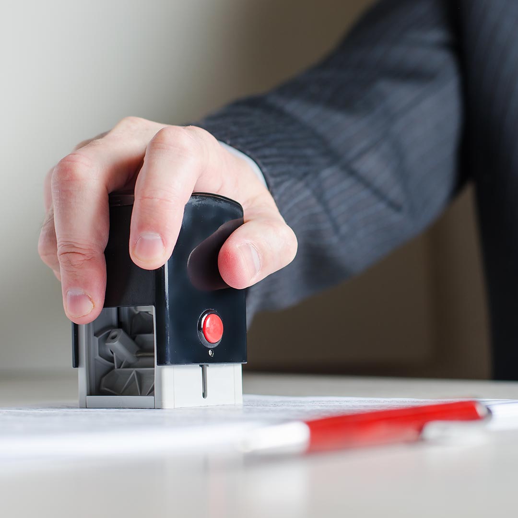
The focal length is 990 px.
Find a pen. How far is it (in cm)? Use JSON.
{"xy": [359, 429], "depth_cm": 30.8}
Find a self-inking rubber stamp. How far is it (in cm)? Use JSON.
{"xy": [166, 318], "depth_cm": 39.5}
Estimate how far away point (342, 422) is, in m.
0.306
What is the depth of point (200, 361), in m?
0.408
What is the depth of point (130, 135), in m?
0.470
